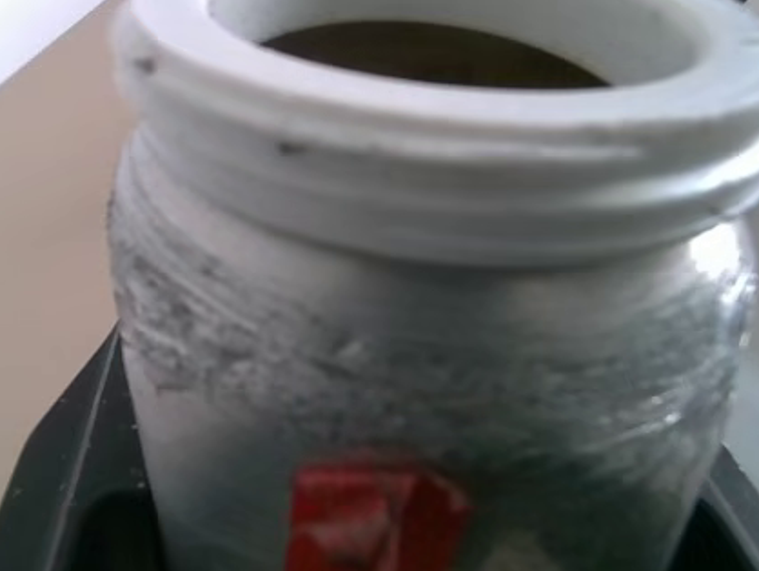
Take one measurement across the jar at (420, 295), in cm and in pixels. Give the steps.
Real size ~ 5.5 cm
Endpoints: (114, 282), (749, 310)
Size in the image = sqrt((749 - 114)**2 + (310 - 282)**2) = 636 px
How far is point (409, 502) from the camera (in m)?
0.057
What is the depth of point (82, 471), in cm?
6.2
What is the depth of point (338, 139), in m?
0.050
